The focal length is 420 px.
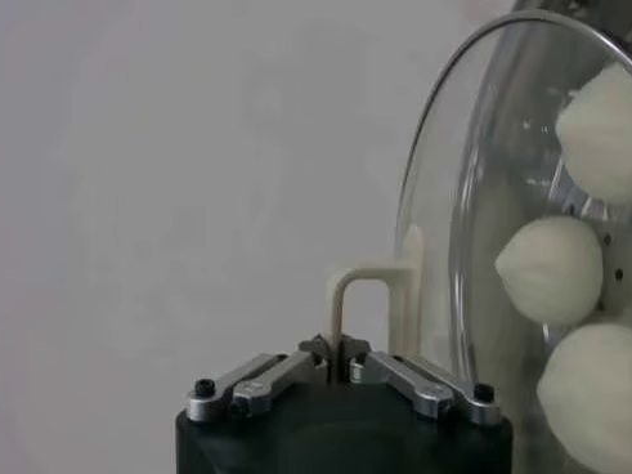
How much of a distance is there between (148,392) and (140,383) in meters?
0.014

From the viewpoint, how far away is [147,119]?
0.488 metres

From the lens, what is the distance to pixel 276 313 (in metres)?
0.504

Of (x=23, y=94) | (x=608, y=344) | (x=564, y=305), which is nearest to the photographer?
(x=608, y=344)

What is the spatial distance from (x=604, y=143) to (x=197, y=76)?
0.418 meters

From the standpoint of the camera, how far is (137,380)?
0.494 meters

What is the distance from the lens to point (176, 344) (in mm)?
497

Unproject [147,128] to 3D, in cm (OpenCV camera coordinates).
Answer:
(-19.5, -12.5, 48.8)

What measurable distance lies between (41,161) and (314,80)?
1.079 ft

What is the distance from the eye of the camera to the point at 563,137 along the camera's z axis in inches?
9.28

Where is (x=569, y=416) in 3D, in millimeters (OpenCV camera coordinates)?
(125, 88, 205)

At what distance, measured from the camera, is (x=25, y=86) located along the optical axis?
47.5 cm

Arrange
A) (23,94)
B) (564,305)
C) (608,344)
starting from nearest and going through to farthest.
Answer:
(608,344)
(564,305)
(23,94)

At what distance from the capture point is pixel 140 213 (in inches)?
19.34

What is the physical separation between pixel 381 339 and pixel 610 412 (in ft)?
1.101

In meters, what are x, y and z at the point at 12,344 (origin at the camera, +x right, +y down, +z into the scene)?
(-0.348, 0.123, 0.480)

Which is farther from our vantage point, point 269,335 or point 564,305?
point 269,335

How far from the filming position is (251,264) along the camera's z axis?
0.504 metres

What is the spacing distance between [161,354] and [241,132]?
27.9 cm

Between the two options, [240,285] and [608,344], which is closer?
[608,344]

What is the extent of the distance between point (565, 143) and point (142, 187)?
426 millimetres

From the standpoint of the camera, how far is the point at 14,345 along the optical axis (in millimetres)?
480

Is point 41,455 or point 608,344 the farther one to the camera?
point 41,455
